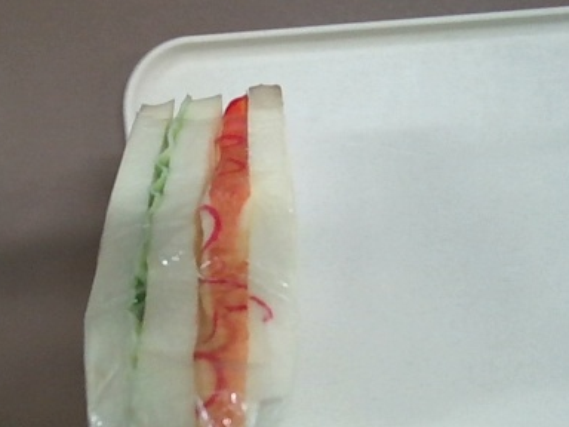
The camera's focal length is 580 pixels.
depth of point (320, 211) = 300 millimetres.
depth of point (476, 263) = 309 millimetres.
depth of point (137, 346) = 118 millimetres.
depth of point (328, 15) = 295 millimetres.
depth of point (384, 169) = 302 millimetres.
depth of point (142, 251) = 135 millimetres.
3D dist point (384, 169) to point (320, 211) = 39 millimetres.
